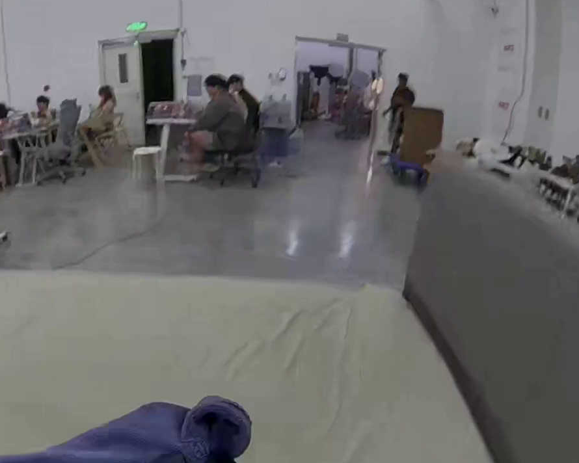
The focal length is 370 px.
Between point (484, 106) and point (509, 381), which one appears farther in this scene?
point (484, 106)

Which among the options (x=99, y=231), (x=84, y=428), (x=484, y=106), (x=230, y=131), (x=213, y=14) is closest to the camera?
(x=84, y=428)

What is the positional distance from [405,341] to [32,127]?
16.848 ft

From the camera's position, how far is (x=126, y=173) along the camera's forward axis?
4.65 meters

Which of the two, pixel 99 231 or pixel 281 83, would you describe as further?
pixel 281 83

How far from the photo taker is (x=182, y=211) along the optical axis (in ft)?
11.19

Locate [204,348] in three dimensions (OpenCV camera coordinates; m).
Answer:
(-0.220, 0.309, 0.927)

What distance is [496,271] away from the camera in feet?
2.74

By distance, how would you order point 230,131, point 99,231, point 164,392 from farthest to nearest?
point 230,131 → point 99,231 → point 164,392

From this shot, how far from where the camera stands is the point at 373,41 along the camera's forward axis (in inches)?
255.84

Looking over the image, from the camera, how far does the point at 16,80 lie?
550.5 centimetres

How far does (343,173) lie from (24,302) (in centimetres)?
490.2

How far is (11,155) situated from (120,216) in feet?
8.73

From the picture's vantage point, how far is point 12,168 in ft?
13.71

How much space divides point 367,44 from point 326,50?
795mm

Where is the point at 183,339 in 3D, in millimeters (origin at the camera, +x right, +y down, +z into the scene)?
(-285, 294, 944)

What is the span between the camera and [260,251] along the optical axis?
9.097 feet

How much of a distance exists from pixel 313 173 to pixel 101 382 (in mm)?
4770

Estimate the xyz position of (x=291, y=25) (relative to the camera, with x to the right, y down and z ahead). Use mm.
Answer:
(224, -3716, 6189)

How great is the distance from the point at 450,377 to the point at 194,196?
11.021 ft

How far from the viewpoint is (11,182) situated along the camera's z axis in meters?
4.15

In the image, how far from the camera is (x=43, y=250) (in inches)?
94.98

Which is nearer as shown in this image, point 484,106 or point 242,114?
point 242,114
